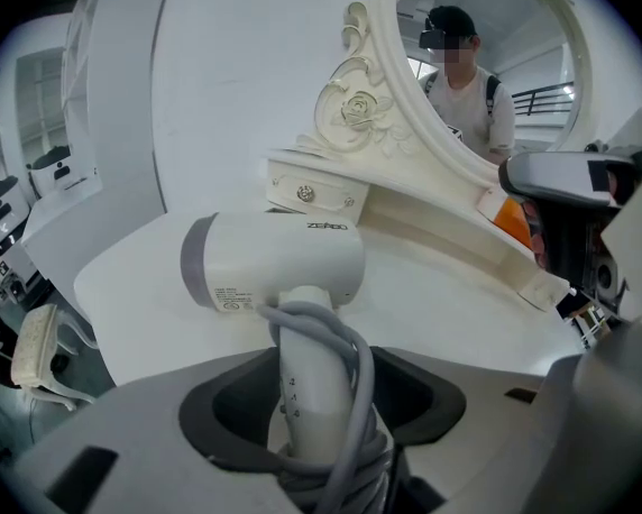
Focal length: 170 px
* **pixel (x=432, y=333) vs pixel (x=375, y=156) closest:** pixel (x=432, y=333)
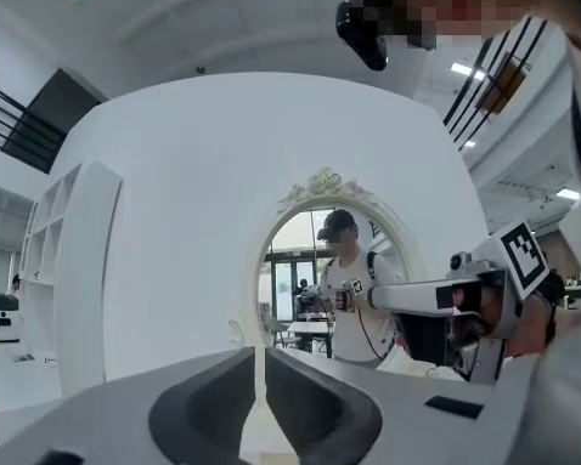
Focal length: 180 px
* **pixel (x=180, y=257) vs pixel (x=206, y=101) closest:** pixel (x=180, y=257)
